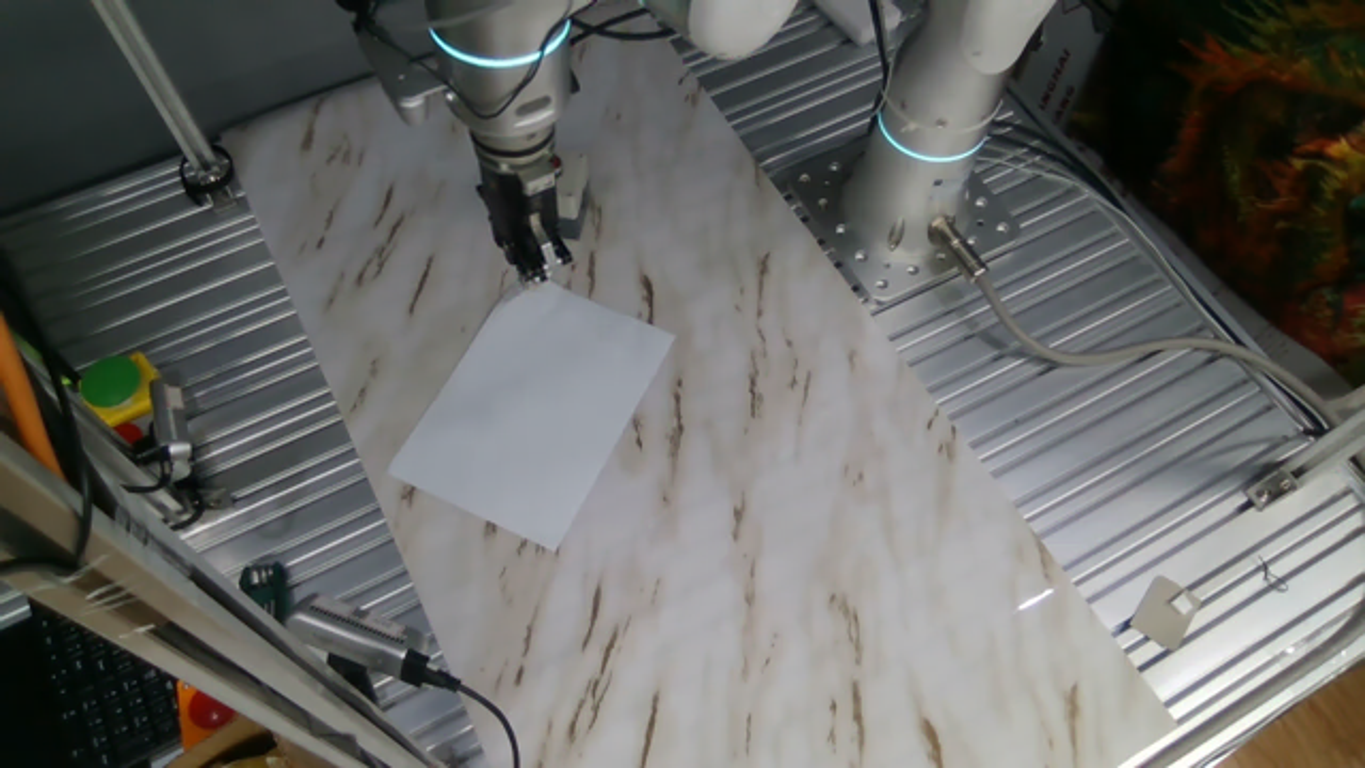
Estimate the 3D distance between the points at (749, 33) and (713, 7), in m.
0.04
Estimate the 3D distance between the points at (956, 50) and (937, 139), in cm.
12.2
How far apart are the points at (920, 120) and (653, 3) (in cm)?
46.8
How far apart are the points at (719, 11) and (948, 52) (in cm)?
41.8
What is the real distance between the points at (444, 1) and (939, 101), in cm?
56.0
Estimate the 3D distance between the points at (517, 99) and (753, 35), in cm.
17.9
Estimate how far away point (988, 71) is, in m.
0.98
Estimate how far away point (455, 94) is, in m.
0.73
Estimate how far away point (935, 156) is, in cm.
108.2
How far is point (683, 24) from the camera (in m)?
0.65
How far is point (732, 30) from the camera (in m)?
0.64
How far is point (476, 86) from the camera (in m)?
0.71
